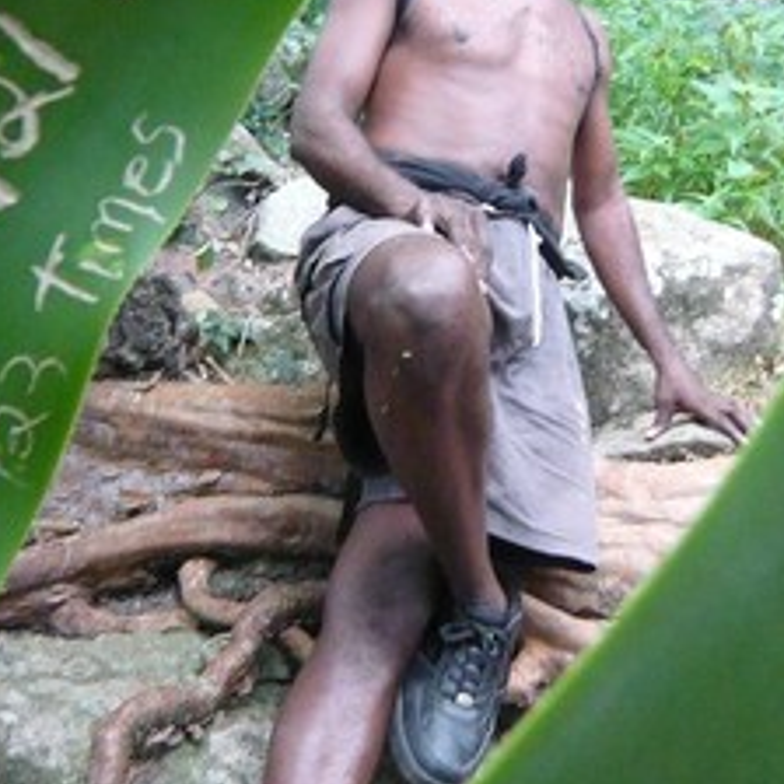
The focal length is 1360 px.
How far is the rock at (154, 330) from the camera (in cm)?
224.8
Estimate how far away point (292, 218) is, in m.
2.74
